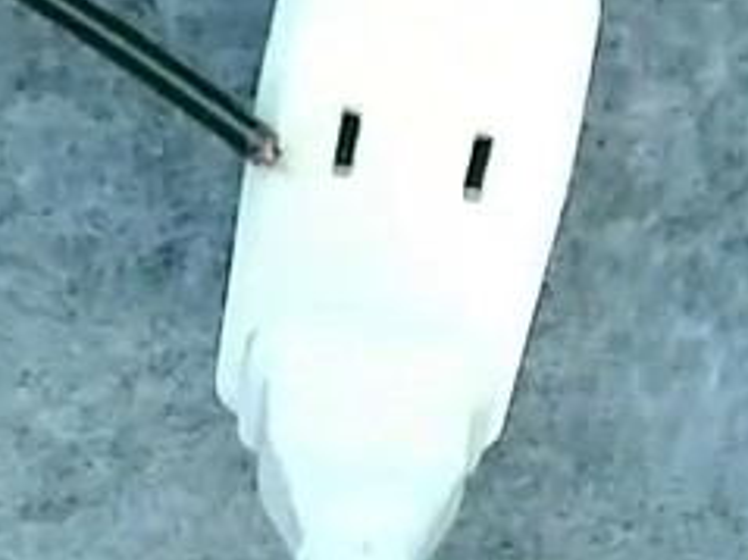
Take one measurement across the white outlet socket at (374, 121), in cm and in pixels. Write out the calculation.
Physical size: about 2.8 cm
Opposite edges: (262, 99), (575, 162)
Apparent size = sqrt((575 - 262)^2 + (162 - 99)^2) = 319 px
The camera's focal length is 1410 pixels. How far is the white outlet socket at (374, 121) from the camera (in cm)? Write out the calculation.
Distance = focal length * physical size / apparent size = 1410 * 2.8 / 319 = 12.4 cm
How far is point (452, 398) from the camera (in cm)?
12.6
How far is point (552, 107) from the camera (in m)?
0.122
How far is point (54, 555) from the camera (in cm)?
17.9
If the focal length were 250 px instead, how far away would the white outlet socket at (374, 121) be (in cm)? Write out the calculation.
Distance = focal length * physical size / apparent size = 250 * 2.8 / 319 = 2.2 cm
